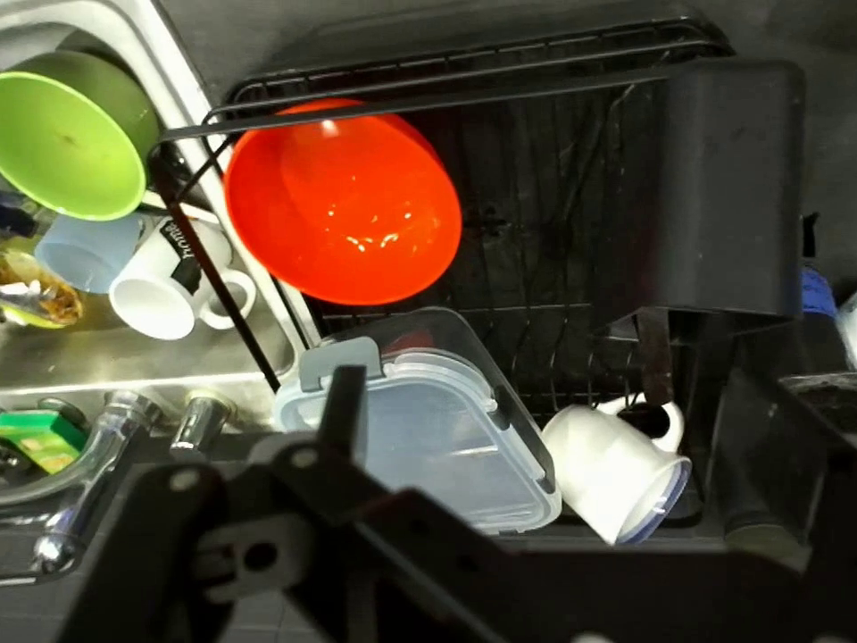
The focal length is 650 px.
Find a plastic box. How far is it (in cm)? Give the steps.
Pixel: (452, 443)
Endpoints: (323, 346), (553, 471)
Apparent size = √((553 - 323)² + (471 - 346)²) = 262 px
Real size ≈ 17.7 cm
Distance = focal length · real size / apparent size = 650 · 17.7 / 262 = 43.9 cm
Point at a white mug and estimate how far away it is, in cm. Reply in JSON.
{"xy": [623, 470], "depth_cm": 48.9}
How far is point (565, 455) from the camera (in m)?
0.512
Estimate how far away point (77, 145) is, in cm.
60.2
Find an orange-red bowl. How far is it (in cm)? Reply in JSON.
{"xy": [345, 215], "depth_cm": 43.1}
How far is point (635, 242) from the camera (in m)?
0.269
